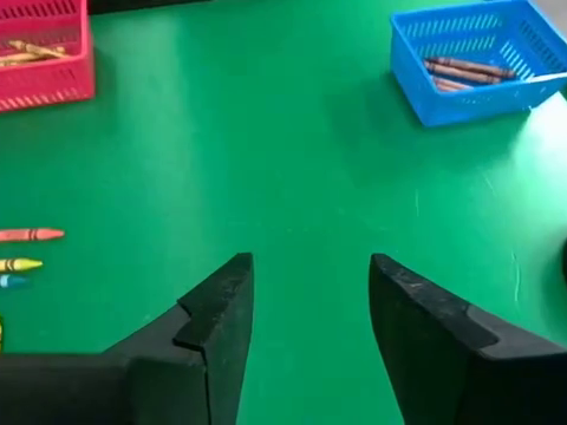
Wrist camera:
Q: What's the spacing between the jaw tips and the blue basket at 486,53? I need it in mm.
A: About 424 mm.
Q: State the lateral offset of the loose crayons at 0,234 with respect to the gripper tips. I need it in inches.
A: Left: 9.1 in.
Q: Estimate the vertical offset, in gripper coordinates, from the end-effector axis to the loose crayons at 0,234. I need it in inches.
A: Down: 2.7 in.
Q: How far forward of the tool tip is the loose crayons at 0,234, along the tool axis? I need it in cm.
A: About 17.6 cm.
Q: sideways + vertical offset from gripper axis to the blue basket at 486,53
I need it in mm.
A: Right: 214 mm / up: 69 mm.
